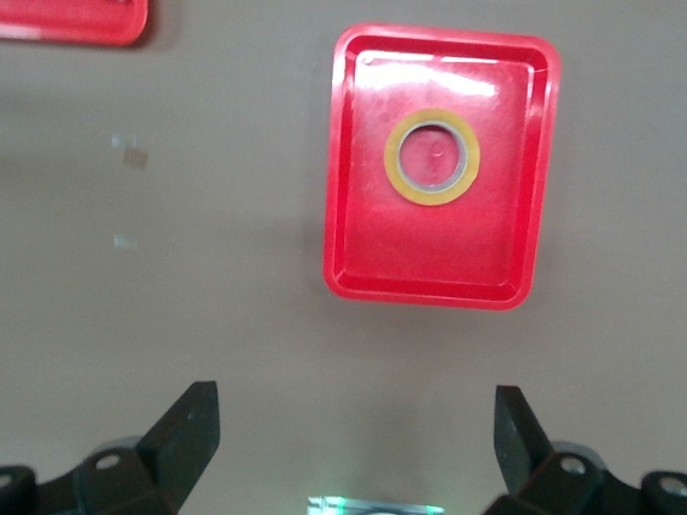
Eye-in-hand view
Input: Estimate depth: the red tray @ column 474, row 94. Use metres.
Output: Estimated at 0.576 metres.
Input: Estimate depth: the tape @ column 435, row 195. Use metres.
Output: Estimated at 0.590 metres.
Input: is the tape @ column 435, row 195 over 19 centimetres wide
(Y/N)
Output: N.
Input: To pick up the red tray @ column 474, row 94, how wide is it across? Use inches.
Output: Just about 10.3 inches.
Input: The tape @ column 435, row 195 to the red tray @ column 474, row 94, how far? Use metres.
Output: Best guess: 0.132 metres.
